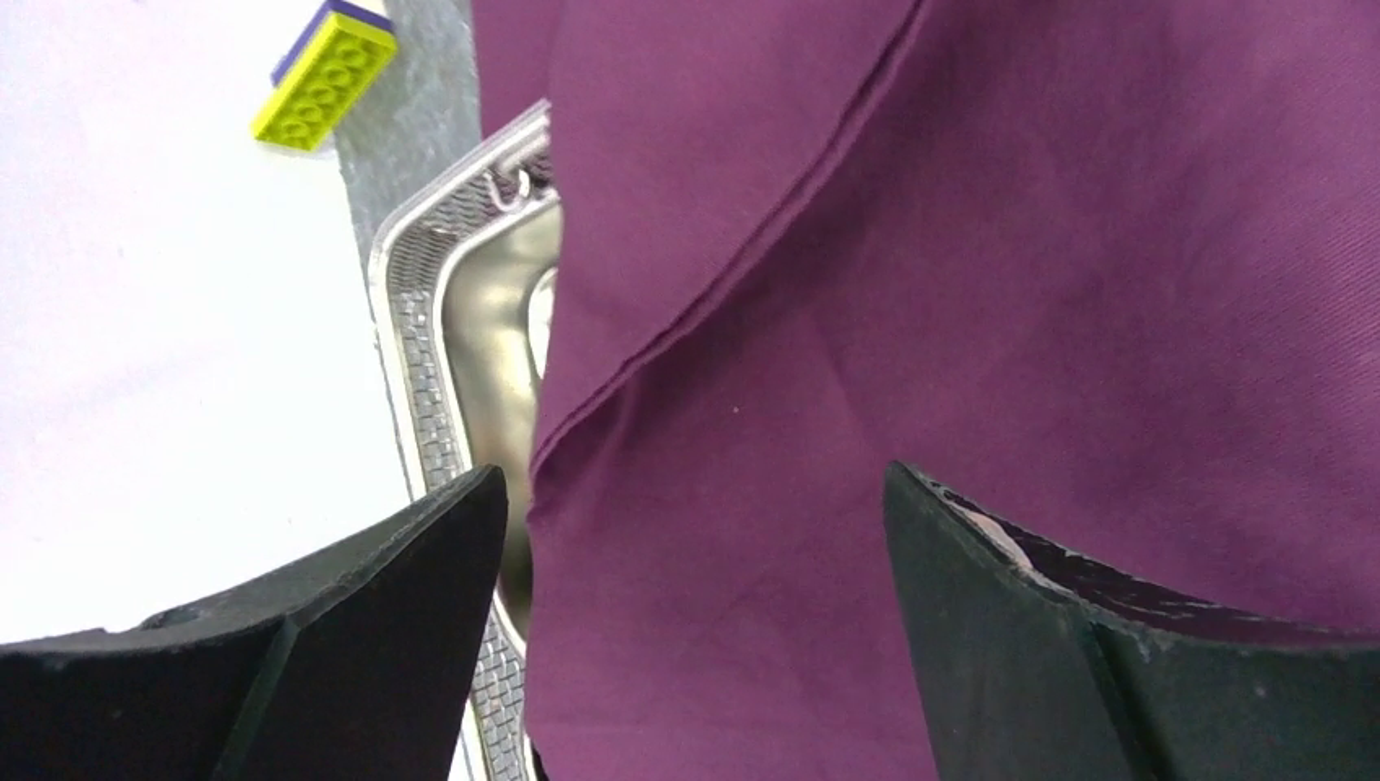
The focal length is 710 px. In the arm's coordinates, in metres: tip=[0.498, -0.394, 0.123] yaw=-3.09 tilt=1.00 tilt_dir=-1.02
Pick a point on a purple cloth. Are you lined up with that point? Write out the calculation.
Purple cloth: at (970, 244)
Where the gripper would land if it went straight down: (812, 452)
Error right in the image: about 0.045 m
Error up in the image: about 0.050 m
Image right, in the arm's axes = (cos(yaw), sin(yaw)) = (cos(-3.09), sin(-3.09)) = (-0.999, -0.052)
Image up, in the arm's axes = (-sin(yaw), cos(yaw)) = (0.052, -0.999)
Move = error right * image right + error up * image up = 0.045 * (-0.999, -0.052) + 0.050 * (0.052, -0.999) = (-0.042, -0.052) m
Goal = tip + move = (0.498, -0.394) + (-0.042, -0.052) = (0.456, -0.446) m
Length of the move = sqrt((-0.042)^2 + (-0.052)^2) = 0.067 m
Lined up (within 0.02 m)? 0.067 >= 0.02, so no
